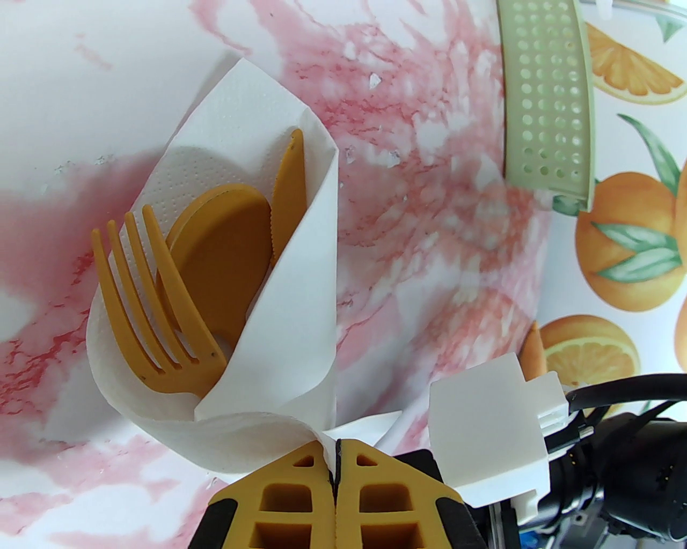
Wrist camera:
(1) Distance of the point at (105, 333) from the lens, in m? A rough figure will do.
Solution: 0.07
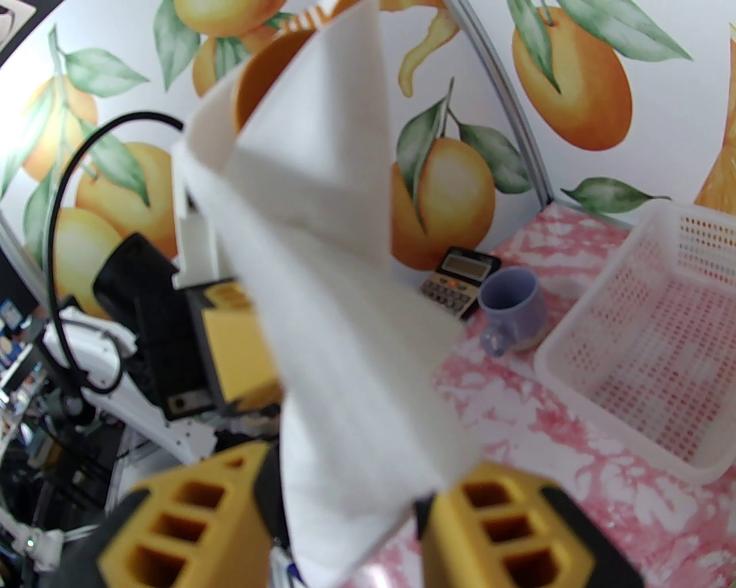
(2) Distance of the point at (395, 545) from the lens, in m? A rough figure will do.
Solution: 0.36
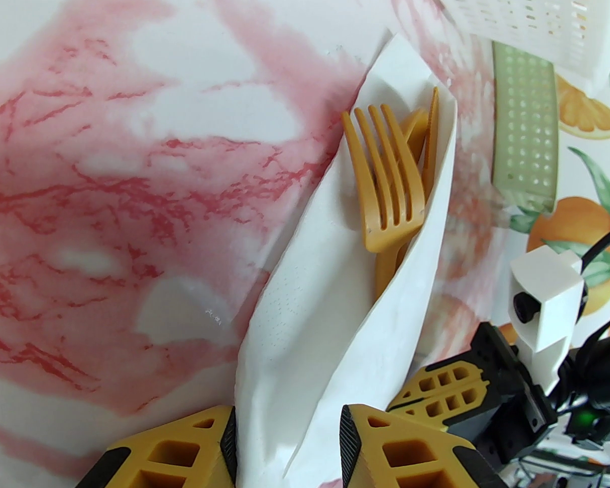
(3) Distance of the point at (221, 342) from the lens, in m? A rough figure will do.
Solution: 0.09
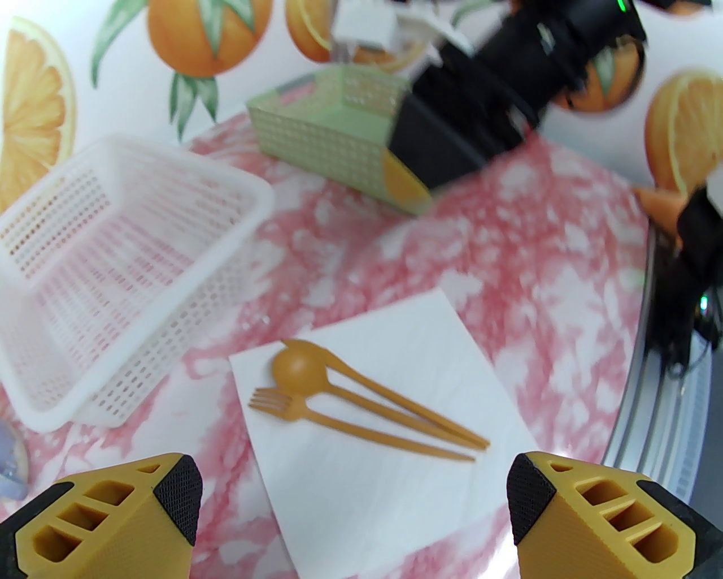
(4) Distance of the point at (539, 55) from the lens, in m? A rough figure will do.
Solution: 0.15
